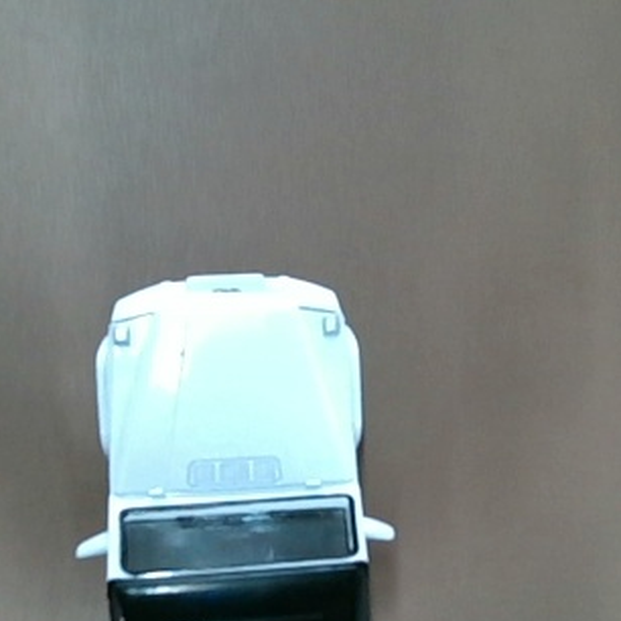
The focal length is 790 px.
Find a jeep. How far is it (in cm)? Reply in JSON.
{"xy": [230, 408], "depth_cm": 14.6}
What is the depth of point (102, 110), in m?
0.17
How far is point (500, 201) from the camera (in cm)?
18.0
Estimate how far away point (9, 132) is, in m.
0.17
